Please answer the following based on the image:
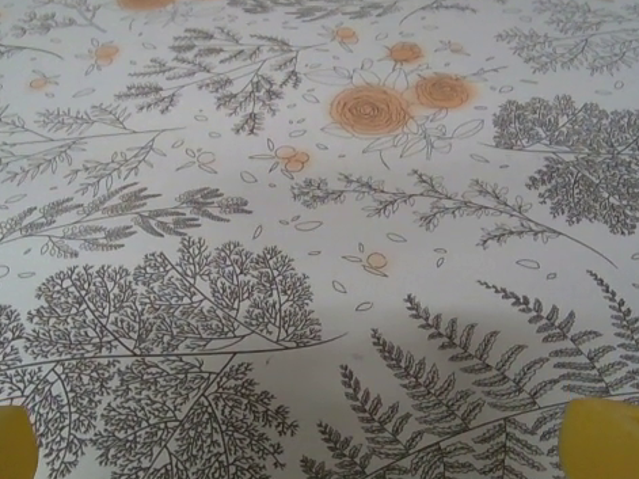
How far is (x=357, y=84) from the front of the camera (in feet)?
0.917

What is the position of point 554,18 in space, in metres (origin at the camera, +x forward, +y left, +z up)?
(0.323, -0.142, 0.134)

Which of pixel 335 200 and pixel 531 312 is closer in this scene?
pixel 531 312

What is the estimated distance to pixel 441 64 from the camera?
0.292 meters

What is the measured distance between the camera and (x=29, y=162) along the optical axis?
0.240m

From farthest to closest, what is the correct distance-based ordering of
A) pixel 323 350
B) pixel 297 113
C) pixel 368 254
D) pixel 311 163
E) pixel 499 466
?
pixel 297 113 → pixel 311 163 → pixel 368 254 → pixel 323 350 → pixel 499 466

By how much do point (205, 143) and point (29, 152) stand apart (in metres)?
0.085

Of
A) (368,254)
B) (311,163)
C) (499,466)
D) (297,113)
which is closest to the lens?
(499,466)

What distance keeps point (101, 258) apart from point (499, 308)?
0.154 metres

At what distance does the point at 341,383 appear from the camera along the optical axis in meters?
0.178

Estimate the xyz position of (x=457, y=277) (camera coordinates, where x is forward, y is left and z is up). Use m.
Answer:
(0.205, -0.053, -0.014)

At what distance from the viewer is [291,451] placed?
0.164 m

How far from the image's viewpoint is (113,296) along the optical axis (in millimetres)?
197

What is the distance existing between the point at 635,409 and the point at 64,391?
6.40 inches

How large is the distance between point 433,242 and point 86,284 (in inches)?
5.41

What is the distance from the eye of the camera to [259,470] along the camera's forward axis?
0.161 meters

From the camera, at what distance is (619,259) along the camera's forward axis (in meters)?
0.212

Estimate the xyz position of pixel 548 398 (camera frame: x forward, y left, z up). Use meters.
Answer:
(0.177, -0.075, -0.052)

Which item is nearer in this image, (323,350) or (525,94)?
(323,350)

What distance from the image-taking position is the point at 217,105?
267 mm

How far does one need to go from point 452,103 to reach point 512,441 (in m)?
0.167

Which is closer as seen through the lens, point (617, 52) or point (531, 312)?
point (531, 312)

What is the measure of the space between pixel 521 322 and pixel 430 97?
0.131 m
